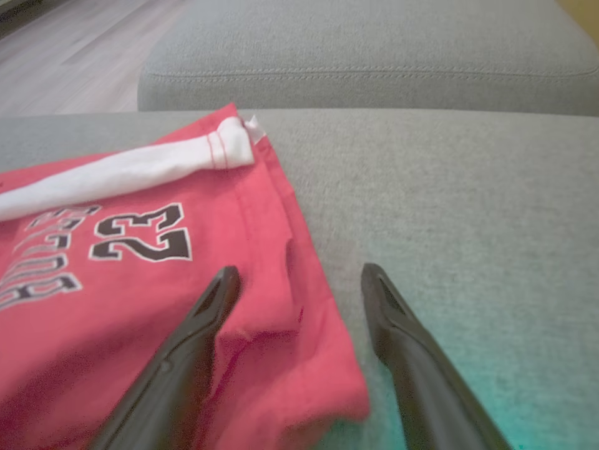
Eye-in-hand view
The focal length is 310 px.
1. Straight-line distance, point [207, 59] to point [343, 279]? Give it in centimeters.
Roughly 35.6 centimetres
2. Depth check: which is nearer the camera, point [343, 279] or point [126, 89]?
Point [343, 279]
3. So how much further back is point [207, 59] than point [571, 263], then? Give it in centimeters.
Roughly 26.2 centimetres
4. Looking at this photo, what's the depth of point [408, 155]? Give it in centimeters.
Roughly 15.4 centimetres
